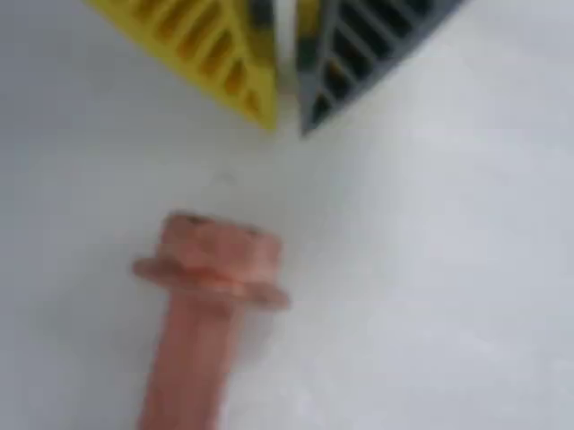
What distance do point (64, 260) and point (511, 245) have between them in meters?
0.155

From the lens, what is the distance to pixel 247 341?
143 millimetres

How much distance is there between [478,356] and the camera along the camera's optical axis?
5.68 inches

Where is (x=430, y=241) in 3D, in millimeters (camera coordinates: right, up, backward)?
(53, -11, -142)

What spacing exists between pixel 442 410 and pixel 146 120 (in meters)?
0.144

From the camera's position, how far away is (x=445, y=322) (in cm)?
14.4

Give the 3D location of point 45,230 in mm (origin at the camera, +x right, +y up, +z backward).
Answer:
(-79, -7, -140)

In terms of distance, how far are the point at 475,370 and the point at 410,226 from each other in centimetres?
5.6

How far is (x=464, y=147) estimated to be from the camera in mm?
141

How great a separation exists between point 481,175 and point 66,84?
0.145 metres

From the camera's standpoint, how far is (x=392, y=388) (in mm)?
144

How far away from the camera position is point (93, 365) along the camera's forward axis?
0.142 meters

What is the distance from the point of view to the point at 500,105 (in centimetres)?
14.1

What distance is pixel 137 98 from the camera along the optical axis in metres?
0.139

